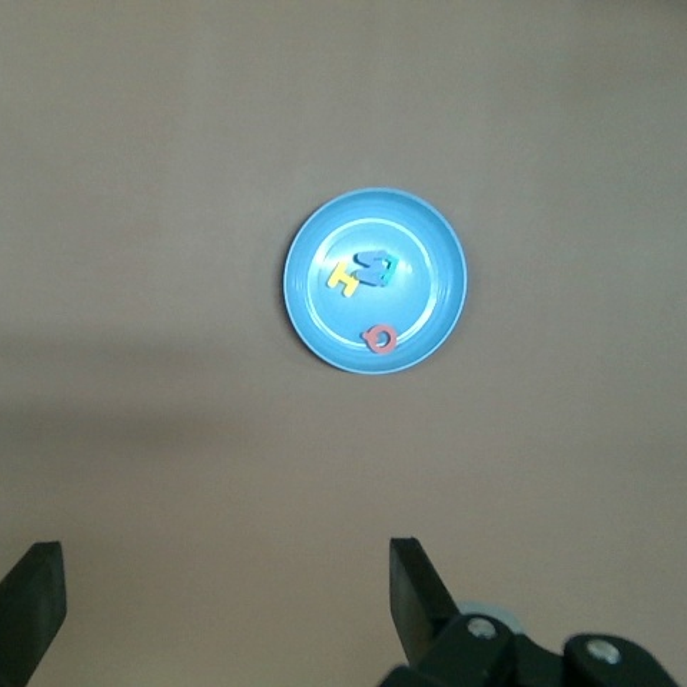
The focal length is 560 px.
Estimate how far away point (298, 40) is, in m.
0.580
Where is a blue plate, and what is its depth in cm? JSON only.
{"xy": [374, 271], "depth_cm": 60.6}
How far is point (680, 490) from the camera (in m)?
0.659
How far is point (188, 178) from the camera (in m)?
0.592
